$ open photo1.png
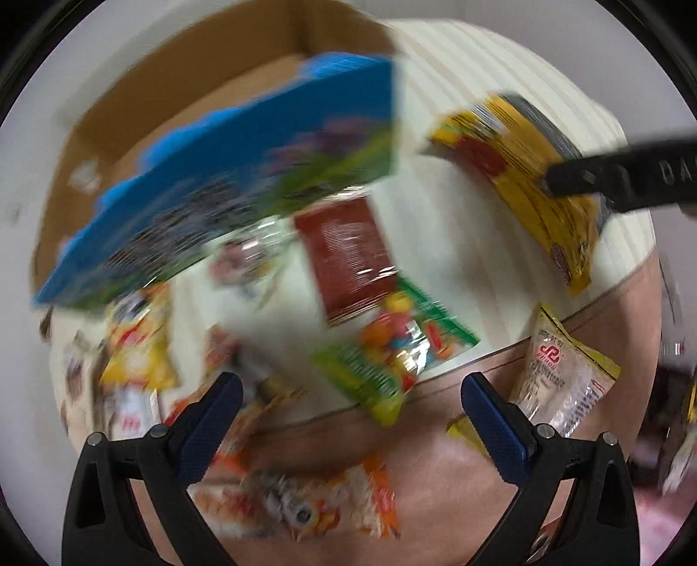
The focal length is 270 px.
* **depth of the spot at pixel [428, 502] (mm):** 136
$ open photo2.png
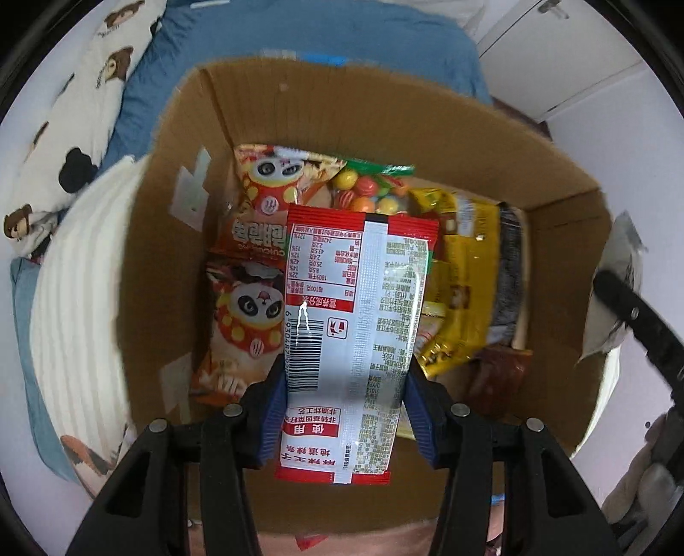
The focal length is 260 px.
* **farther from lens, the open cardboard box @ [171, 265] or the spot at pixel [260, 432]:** open cardboard box @ [171, 265]
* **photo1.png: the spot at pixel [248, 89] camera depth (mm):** 213
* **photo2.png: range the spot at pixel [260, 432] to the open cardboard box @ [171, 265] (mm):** 95
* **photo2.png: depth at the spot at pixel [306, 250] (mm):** 97
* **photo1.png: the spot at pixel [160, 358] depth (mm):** 164
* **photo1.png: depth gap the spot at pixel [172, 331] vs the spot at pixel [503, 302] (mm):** 27
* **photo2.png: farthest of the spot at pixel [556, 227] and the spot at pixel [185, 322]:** spot at pixel [556, 227]
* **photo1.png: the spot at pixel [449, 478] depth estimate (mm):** 138
